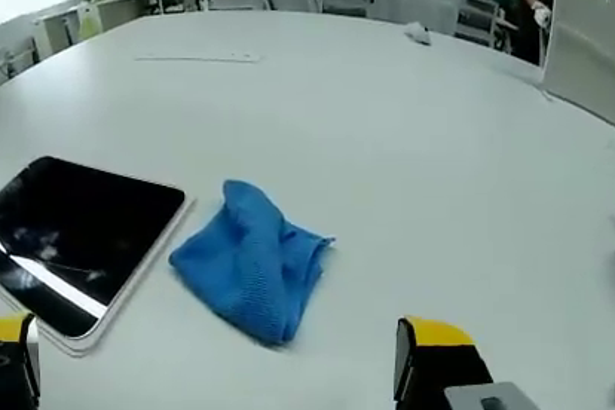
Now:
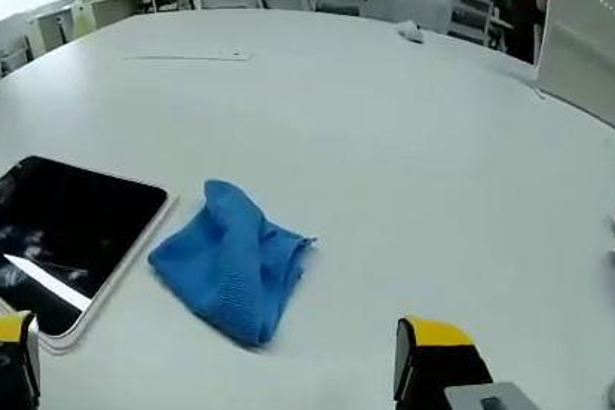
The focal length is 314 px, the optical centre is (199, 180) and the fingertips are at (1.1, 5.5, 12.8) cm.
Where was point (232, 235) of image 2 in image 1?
[253, 236]
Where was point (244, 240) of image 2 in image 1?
[264, 241]
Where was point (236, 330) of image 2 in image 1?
[259, 329]
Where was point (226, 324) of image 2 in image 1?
[247, 323]
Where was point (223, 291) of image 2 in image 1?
[246, 291]
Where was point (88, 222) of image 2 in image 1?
[104, 223]
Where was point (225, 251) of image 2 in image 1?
[245, 252]
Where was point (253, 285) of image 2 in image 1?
[275, 285]
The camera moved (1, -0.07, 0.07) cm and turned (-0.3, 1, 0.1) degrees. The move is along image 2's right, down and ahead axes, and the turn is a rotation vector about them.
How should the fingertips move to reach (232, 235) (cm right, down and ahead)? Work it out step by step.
Match in image 1: (253, 236)
Lens distortion: too large to triangulate
Depth ≈ 20.1 cm
Right of the camera = (x − centre x) × depth / focal length = (232 − 199) × 20.1 / 314 = 2.1 cm
Down from the camera = (y − centre y) × depth / focal length = (235 − 180) × 20.1 / 314 = 3.5 cm
Offset = (right, down, depth) − fingertips = (2.1, 3.5, 20.1) − (1.1, 5.5, 12.8) = (1.0, -2.0, 7.3) cm
Would the fingertips close on that exact spot? no
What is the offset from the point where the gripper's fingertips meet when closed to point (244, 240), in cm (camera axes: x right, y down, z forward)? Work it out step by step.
Match in image 1: (264, 241)
Lens distortion: too large to triangulate
Depth ≈ 19.7 cm
Right of the camera ≈ 2.9 cm
Down from the camera ≈ 3.9 cm
Offset = (right, down, depth) − fingertips = (2.9, 3.9, 19.7) − (1.1, 5.5, 12.8) = (1.8, -1.6, 6.9) cm
Would the fingertips close on that exact spot? no
